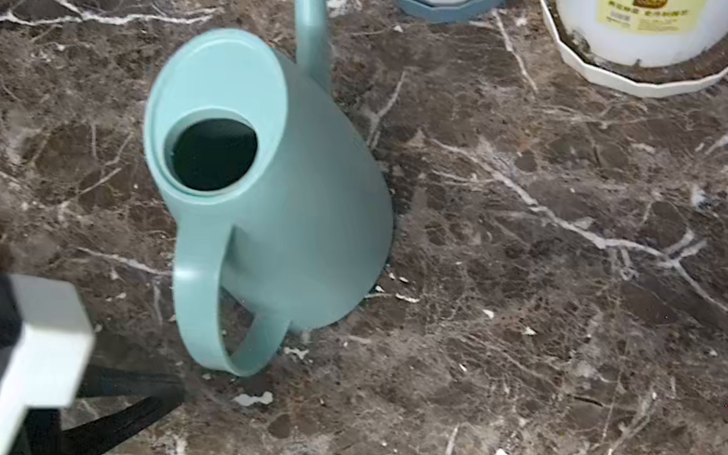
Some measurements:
Find the depth of the spot at pixel <651, 146>.
A: 85.5 centimetres
B: 39.3 centimetres
C: 18.1 centimetres
D: 186.0 centimetres
Answer:
B
From this vantage point, how far off is the spot at pixel <667, 98>?
A: 9.0 centimetres
B: 40.3 centimetres
C: 4.2 centimetres
D: 19.0 centimetres
Answer:
B
From where the camera is, is the spot at pixel <649, 368> the more distant one compared to the spot at pixel <155, 64>?
A: Yes
B: No
Answer:
B
Given the spot at pixel <70, 164> and the spot at pixel <328, 325>, return the one farther from the camera.
A: the spot at pixel <70, 164>
B: the spot at pixel <328, 325>
Answer:
A
If I'm looking through this camera, how far away is the spot at pixel <420, 265>?
A: 39.6 centimetres
B: 19.0 centimetres
Answer:
A
